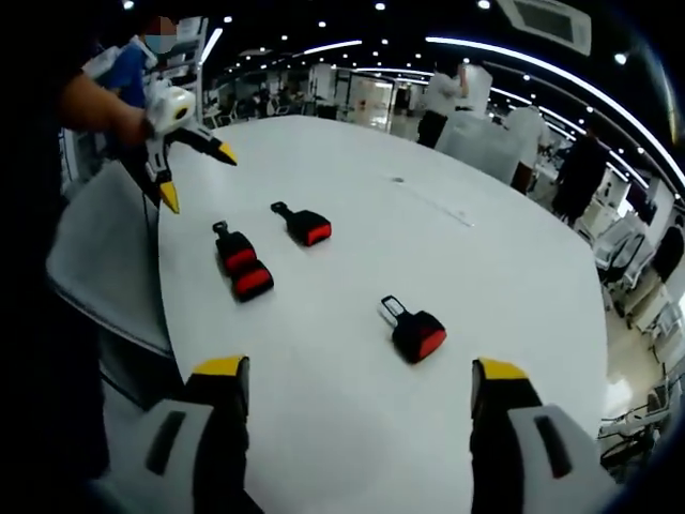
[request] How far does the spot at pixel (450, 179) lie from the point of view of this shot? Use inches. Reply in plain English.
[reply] Relative to the camera, the spot at pixel (450, 179) sits at a depth of 27.3 in.
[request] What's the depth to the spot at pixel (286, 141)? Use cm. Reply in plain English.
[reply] The range from the camera to the spot at pixel (286, 141) is 86.7 cm.
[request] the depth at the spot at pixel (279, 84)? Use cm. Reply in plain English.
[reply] In camera coordinates, the spot at pixel (279, 84) has a depth of 411.4 cm.
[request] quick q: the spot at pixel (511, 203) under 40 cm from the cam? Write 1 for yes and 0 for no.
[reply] 0
